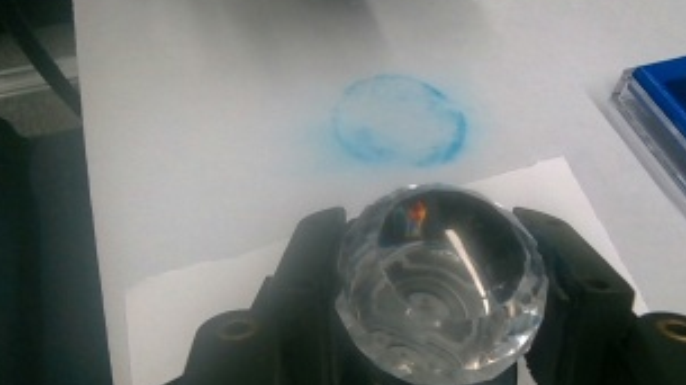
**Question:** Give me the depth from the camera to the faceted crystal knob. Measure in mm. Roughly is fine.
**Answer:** 82 millimetres.

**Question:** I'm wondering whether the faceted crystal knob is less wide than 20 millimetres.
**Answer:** No.

